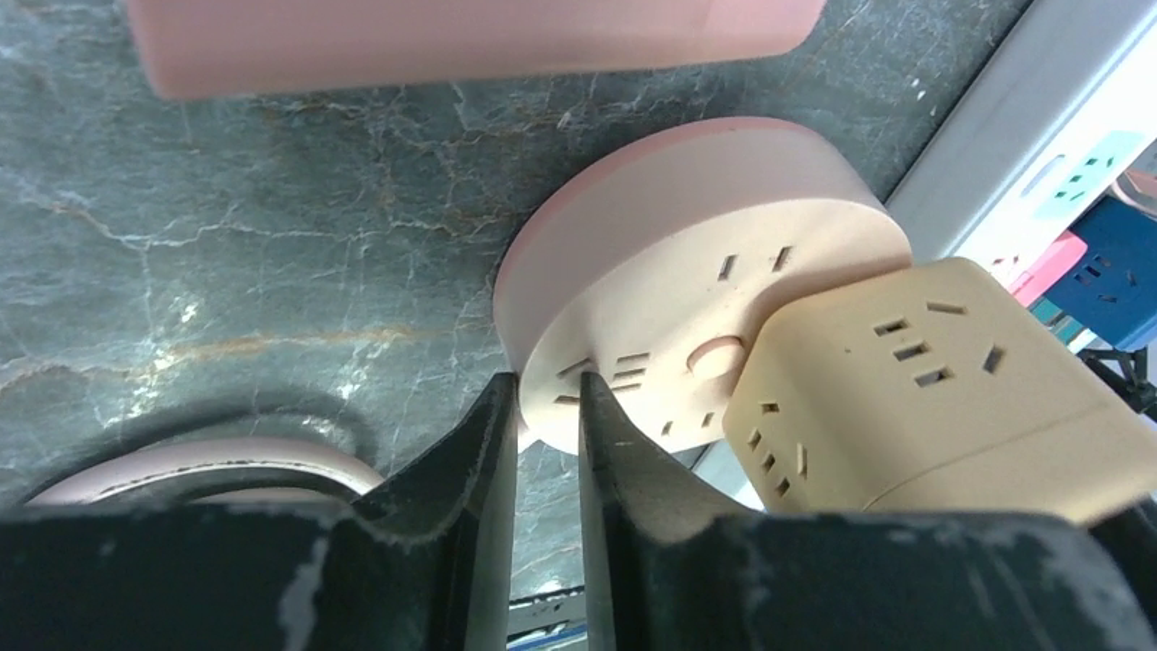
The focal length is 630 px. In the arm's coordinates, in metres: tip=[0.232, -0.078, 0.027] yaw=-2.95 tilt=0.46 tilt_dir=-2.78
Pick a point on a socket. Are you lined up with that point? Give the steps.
Socket: at (916, 405)
Where the gripper would land: (545, 384)
Offset right in the image ≈ 0.057 m
Offset up in the image ≈ 0.017 m (as if seen from straight overhead; perspective puts the point's pixel below the landing spot)
Image right, in the arm's axes = (cos(yaw), sin(yaw)) = (cos(-2.95), sin(-2.95)) = (-0.982, -0.190)
Image up, in the arm's axes = (-sin(yaw), cos(yaw)) = (0.190, -0.982)
Move = offset right · image right + offset up · image up = 0.057 · (-0.982, -0.190) + 0.017 · (0.190, -0.982) = (-0.053, -0.028) m
New position = tip + move = (0.232, -0.078) + (-0.053, -0.028) = (0.179, -0.106) m
Distance to move = √((-0.053)² + (-0.028)²) = 0.060 m
Lined up (within 0.02 m)? 0.060 ≥ 0.02, so no
